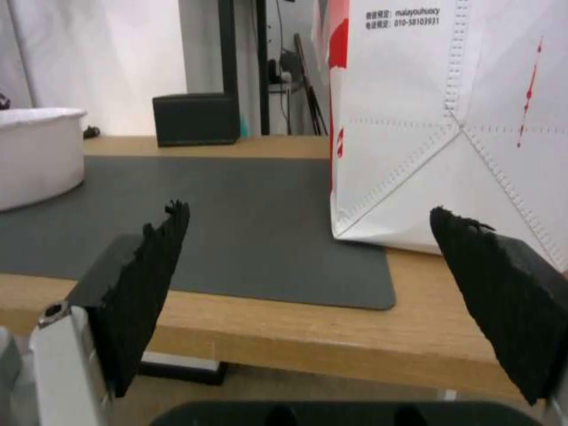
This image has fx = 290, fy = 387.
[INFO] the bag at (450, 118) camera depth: 24.4cm
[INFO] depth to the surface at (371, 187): 28.2cm
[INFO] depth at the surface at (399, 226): 28.2cm
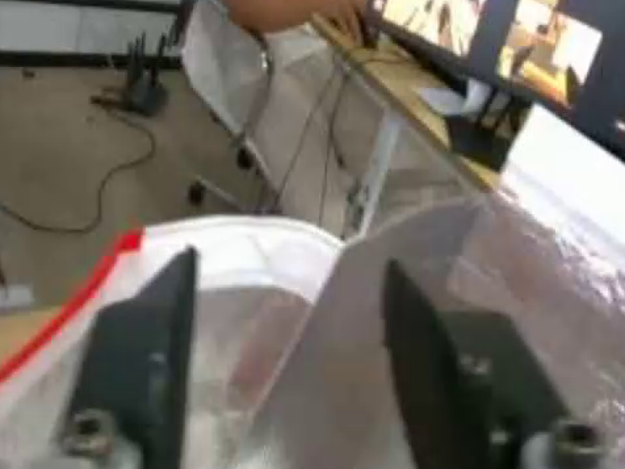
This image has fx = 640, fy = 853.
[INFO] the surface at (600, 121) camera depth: 128.8cm
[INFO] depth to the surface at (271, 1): 169.7cm
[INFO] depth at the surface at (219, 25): 190.0cm
